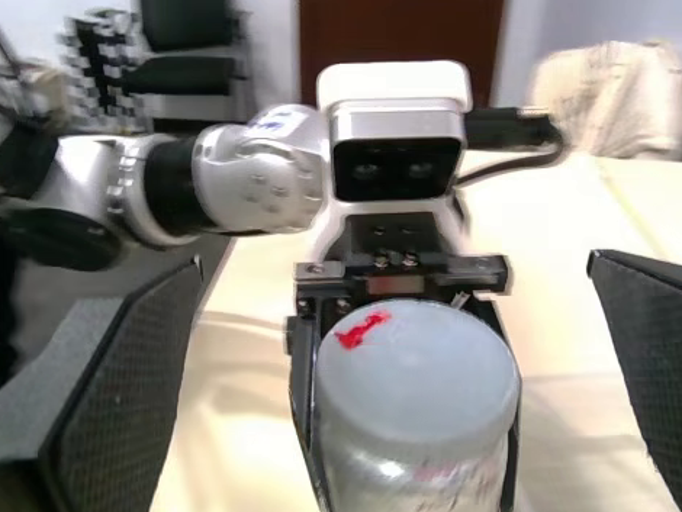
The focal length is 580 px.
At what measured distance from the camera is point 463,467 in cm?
11.2

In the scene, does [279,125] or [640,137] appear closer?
[279,125]

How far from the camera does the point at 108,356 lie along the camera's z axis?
0.222ft

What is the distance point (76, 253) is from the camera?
0.320 metres

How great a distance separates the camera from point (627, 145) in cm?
108.9

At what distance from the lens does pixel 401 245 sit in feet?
0.655

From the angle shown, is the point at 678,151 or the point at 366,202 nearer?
the point at 366,202

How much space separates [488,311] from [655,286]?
0.107 meters

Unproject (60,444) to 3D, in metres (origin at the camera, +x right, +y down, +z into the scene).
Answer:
(-0.028, 0.019, 0.058)

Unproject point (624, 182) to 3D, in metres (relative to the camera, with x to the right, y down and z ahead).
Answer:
(0.319, -0.083, 0.628)

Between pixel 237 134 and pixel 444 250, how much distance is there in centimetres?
13.5

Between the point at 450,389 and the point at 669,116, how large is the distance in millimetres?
1121

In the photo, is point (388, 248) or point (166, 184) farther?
point (166, 184)

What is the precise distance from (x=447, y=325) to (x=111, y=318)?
3.22 inches

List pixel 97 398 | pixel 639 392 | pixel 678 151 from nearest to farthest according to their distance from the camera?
pixel 97 398, pixel 639 392, pixel 678 151

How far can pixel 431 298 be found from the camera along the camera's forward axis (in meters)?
0.187

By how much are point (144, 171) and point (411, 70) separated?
174 mm

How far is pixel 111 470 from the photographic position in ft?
0.222

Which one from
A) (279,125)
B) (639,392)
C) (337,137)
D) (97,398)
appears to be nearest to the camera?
(97,398)

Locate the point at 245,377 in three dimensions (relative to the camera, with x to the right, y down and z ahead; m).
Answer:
(-0.061, 0.078, 0.372)

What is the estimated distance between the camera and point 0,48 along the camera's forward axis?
326 millimetres

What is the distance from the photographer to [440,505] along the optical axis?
0.374ft

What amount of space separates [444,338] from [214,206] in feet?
0.614
